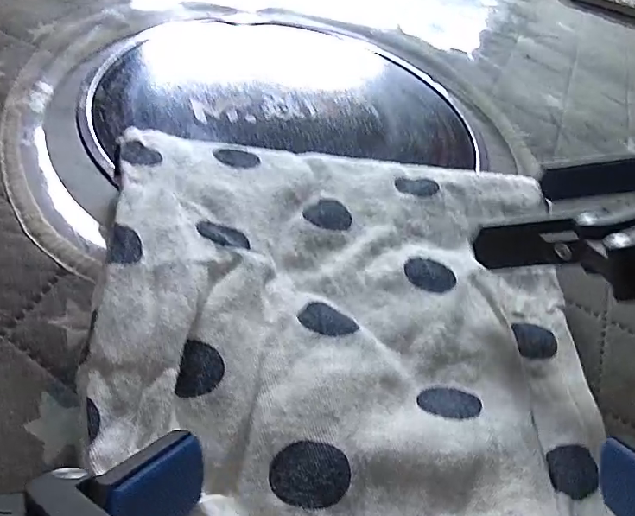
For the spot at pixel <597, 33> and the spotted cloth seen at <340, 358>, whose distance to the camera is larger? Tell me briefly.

The spot at pixel <597, 33>.

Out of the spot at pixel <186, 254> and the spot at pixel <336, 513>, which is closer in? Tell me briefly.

The closer one is the spot at pixel <336, 513>.

